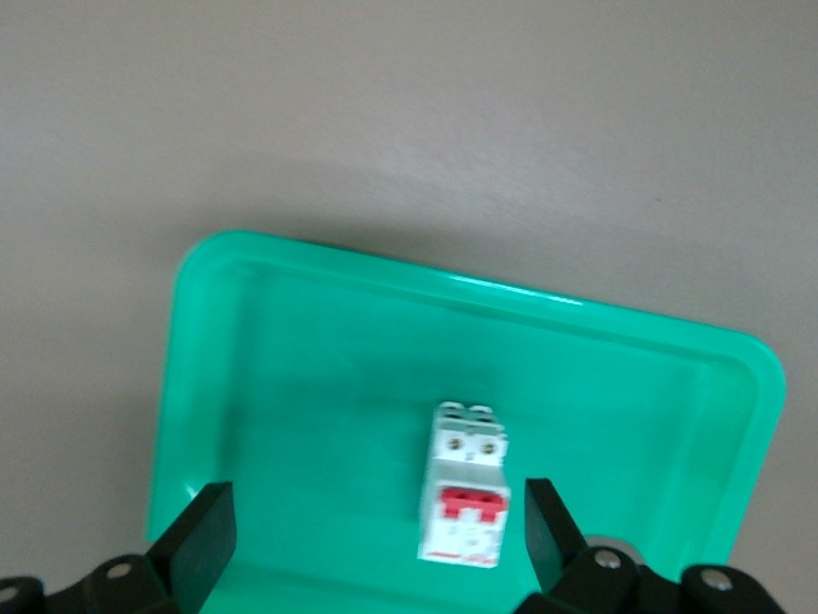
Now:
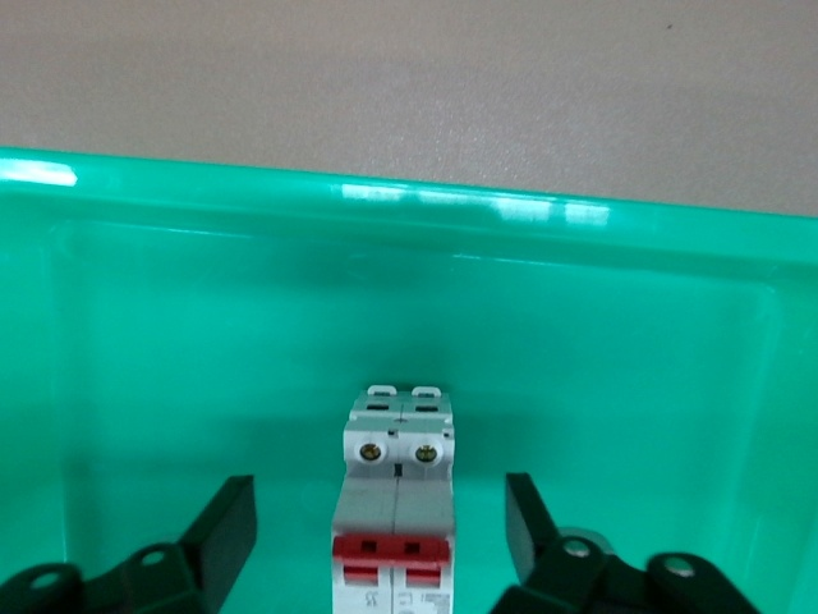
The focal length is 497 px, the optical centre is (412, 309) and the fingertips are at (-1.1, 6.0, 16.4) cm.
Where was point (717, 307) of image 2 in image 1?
[672, 373]
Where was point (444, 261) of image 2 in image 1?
[504, 327]
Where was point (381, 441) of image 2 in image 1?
[462, 438]
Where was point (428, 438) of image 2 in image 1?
[491, 438]
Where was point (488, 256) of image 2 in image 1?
[531, 326]
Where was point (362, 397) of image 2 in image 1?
[440, 408]
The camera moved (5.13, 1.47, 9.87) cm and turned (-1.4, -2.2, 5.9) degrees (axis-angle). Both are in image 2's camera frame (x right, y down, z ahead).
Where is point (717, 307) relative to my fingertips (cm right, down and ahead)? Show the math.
Same point in image 1: (672, 373)
Lens distortion: small
Corrected for the turn = (672, 373) rotated by (1.4, 2.2, -5.9) degrees = (701, 333)
Parallax in y = 333 - 307 = 26 px
Pixels from centre = 333 - 309 = 24 px
Depth = (focal length × move down - pixels from centre × move ahead) / parallax = (497 × 1.47 - 24 × 9.87) / 26 = (730.59 - 236.88) / 26 = 493.71 / 26 = 19.0 cm
Right of the camera = (x - centre x) × depth / focal length = (717 - 412) × 19.0 / 497 = 11.7 cm
Down from the camera = (y - centre y) × depth / focal length = (307 - 309) × 19.0 / 497 = -0.1 cm
From the fingertips = (right, down, depth) - fingertips = (11.7, -0.1, 19.0) - (-1.1, 6.0, 16.4) = (12.8, -6.1, 2.6) cm
Is that point where the fingertips would close? no
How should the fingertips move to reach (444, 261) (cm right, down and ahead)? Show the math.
Same point in image 1: (504, 327)
Lens distortion: small
Corrected for the turn = (504, 327) rotated by (1.4, 2.2, -5.9) degrees = (525, 304)
Parallax in x = 525 - 444 = 81 px
Pixels from centre = 525 - 412 = 113 px
Depth = (focal length × move right - pixels from centre × move ahead) / parallax = (497 × 5.13 - 113 × 9.87) / 81 = (2549.61 - 1115.31) / 81 = 1434.3 / 81 = 17.7 cm
Right of the camera = (x - centre x) × depth / focal length = (444 - 412) × 17.7 / 497 = 1.1 cm
Down from the camera = (y - centre y) × depth / focal length = (261 - 309) × 17.7 / 497 = -1.7 cm
From the fingertips = (right, down, depth) - fingertips = (1.1, -1.7, 17.7) - (-1.1, 6.0, 16.4) = (2.2, -7.7, 1.3) cm
Is that point where the fingertips would close? no
